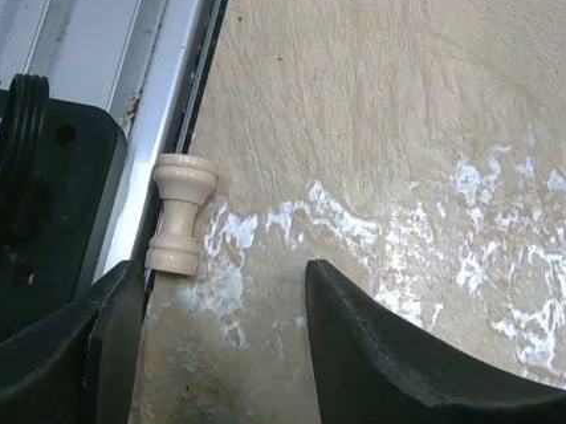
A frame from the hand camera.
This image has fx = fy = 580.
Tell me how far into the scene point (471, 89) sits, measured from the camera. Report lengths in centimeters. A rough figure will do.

17

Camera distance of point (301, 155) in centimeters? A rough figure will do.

16

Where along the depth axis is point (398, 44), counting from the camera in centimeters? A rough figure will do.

17

